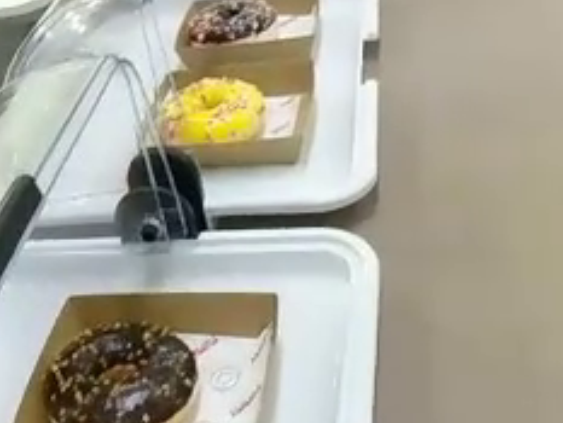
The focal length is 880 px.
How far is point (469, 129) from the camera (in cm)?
71.1
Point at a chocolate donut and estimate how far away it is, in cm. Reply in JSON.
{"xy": [238, 18], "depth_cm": 86.1}
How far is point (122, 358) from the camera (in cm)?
52.8
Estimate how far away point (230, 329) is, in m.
0.556
